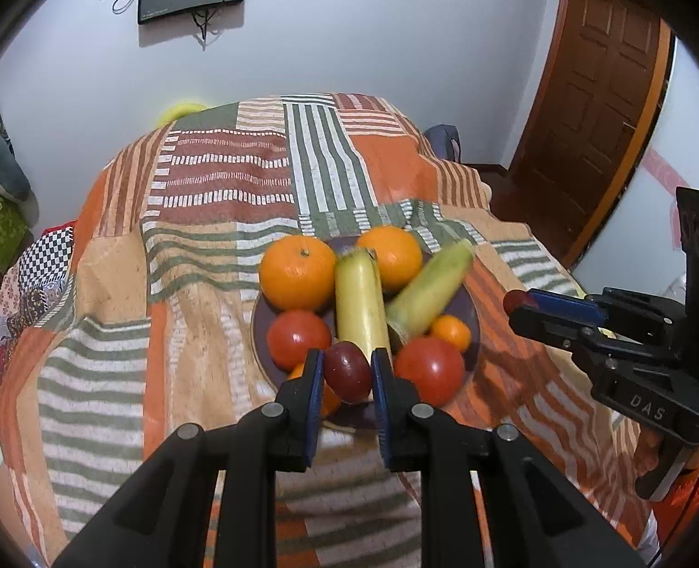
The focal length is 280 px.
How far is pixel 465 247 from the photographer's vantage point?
233mm

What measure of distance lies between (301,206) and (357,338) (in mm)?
221

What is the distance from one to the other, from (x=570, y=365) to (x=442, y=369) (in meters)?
0.178

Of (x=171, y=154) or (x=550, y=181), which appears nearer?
(x=171, y=154)

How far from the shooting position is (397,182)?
368 mm

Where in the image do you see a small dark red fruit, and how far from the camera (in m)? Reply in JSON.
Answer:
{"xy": [347, 371], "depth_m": 0.109}

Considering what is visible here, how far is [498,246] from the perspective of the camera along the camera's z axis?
32.1 cm

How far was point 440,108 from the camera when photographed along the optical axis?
130.5 centimetres

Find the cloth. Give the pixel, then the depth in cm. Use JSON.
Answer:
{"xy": [221, 183], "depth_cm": 30.8}

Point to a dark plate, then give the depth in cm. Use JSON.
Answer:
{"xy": [474, 331], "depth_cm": 21.9}

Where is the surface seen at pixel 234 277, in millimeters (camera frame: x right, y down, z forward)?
(-112, -7, 256)

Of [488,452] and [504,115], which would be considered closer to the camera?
[488,452]

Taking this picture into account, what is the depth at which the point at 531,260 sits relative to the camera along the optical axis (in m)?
0.324

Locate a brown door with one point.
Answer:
(595, 110)

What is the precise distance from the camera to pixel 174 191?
28.8 centimetres

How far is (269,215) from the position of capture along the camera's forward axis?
0.319m

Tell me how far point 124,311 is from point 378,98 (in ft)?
2.093

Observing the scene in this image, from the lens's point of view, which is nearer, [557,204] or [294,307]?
[294,307]

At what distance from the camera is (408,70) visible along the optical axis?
1.064 m

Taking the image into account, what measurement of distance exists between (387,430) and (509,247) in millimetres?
335

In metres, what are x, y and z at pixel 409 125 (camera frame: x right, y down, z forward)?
(0.120, -0.319, 0.494)
